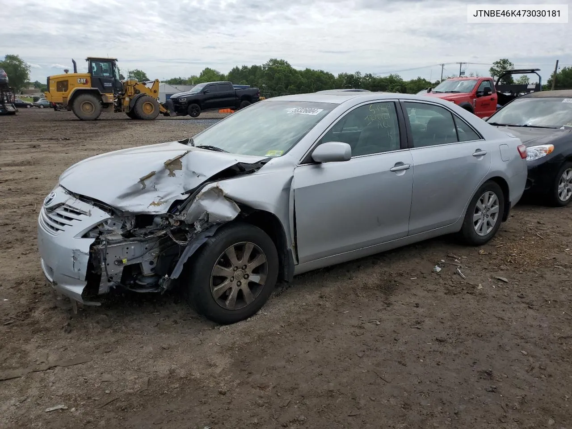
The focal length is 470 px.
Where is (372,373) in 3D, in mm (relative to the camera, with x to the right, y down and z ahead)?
(535, 991, 2906)

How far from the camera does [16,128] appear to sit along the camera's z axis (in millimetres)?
19500

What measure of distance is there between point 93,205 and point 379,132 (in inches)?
97.5

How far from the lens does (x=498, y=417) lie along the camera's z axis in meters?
2.54

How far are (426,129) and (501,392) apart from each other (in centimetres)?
263

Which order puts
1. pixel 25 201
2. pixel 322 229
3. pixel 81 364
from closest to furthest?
pixel 81 364, pixel 322 229, pixel 25 201

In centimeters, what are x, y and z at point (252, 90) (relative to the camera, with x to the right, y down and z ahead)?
(-197, -730, 2758)

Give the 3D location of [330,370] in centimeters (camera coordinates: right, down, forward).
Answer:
(28, 98, 293)

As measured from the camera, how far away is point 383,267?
4.59 metres

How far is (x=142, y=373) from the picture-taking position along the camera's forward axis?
114 inches

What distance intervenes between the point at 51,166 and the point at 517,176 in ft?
29.2

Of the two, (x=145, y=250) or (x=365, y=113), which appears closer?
(x=145, y=250)

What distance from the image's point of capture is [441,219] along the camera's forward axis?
4641 mm

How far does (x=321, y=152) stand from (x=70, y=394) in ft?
7.61

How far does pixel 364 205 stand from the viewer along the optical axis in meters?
3.94

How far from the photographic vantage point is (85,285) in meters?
3.07

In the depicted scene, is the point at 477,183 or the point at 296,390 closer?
the point at 296,390

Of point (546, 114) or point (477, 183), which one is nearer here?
point (477, 183)

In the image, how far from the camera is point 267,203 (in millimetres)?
3424

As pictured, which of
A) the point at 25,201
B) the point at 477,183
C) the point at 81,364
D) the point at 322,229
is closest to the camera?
the point at 81,364

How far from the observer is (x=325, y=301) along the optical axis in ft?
12.7

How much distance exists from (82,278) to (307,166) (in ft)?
5.90

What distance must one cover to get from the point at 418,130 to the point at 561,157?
349 centimetres
